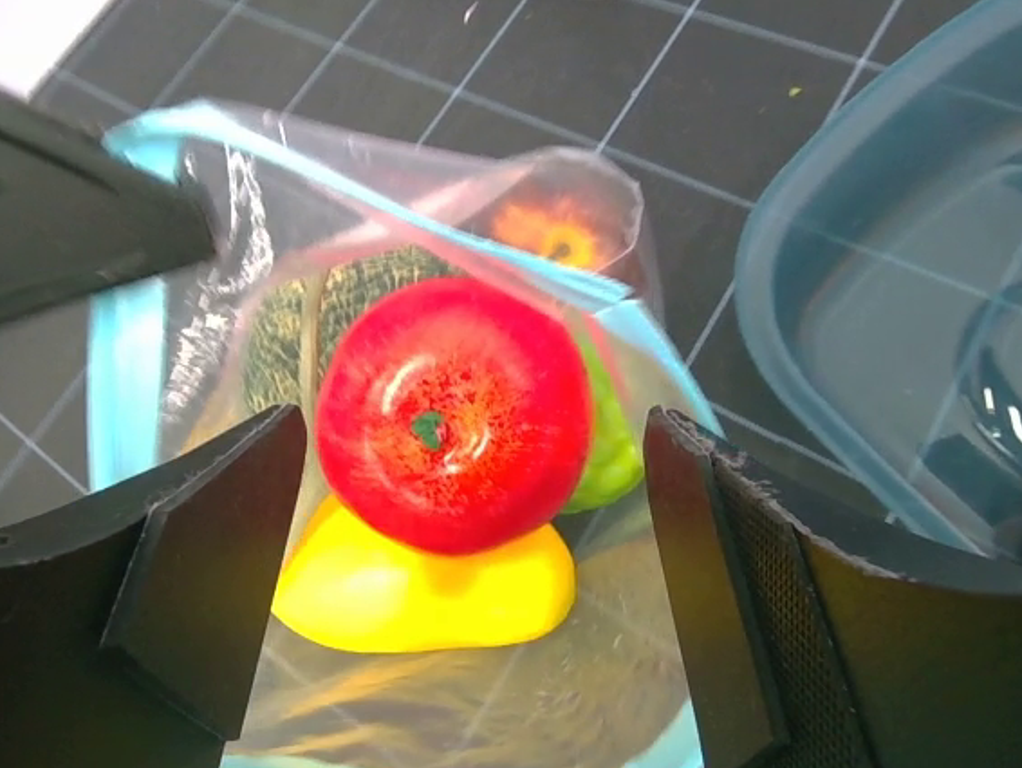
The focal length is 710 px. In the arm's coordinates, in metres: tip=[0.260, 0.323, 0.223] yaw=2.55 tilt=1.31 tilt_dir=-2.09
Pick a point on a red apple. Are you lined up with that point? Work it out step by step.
Red apple: pixel (454, 411)
Spot straight below the gripper: (585, 556)
Error right in the image ≈ -0.012 m
Error up in the image ≈ 0.014 m
Image right, in the arm's axes = (cos(yaw), sin(yaw)) = (cos(2.55), sin(2.55)) = (-0.830, 0.558)
Image up, in the arm's axes = (-sin(yaw), cos(yaw)) = (-0.558, -0.830)
Move = error right × image right + error up × image up = -0.012 × (-0.830, 0.558) + 0.014 × (-0.558, -0.830) = (0.002, -0.018) m
Target = tip + move = (0.260, 0.323) + (0.002, -0.018) = (0.262, 0.305) m
Distance to move = √(0.002² + (-0.018)²) = 0.018 m
Lined up (within 0.02 m)? 0.018 < 0.02, so yes
